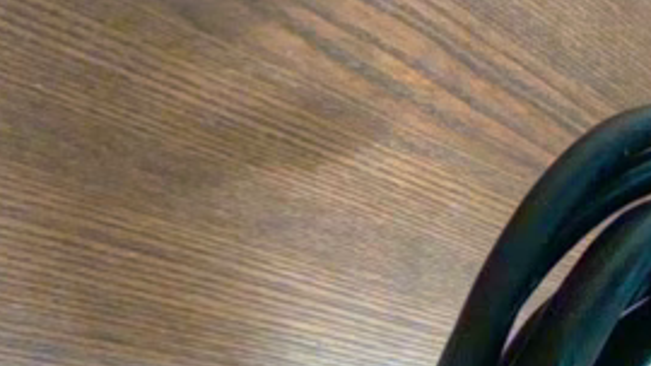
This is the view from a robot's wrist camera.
<question>Is the spot at pixel (167, 114) farther from the camera than the spot at pixel (635, 3), or is it the other way around?</question>
<answer>spot at pixel (635, 3)</answer>
<question>Between the spot at pixel (312, 297) and the spot at pixel (237, 97), how far is it? (in centimetres)</question>
<answer>6.6</answer>
<question>does the spot at pixel (312, 297) sit further than 10 centimetres away from the lens
Return a boolean.</question>
<answer>True</answer>
